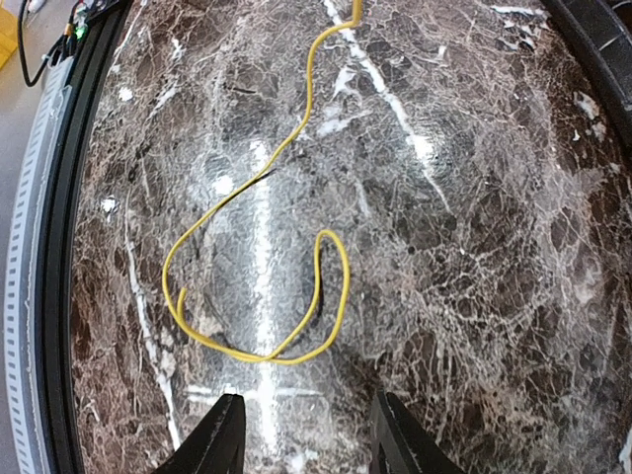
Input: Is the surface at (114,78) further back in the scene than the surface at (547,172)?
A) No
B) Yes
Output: B)
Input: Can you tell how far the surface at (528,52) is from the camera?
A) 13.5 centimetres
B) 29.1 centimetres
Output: A)
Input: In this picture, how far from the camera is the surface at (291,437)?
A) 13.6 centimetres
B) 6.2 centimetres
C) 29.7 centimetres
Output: A)
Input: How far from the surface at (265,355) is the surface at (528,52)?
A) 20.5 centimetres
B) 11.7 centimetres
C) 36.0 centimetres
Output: A)
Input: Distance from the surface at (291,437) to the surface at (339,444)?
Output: 2.2 centimetres.
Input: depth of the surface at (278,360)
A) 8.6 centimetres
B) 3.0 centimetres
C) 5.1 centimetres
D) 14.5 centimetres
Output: D)
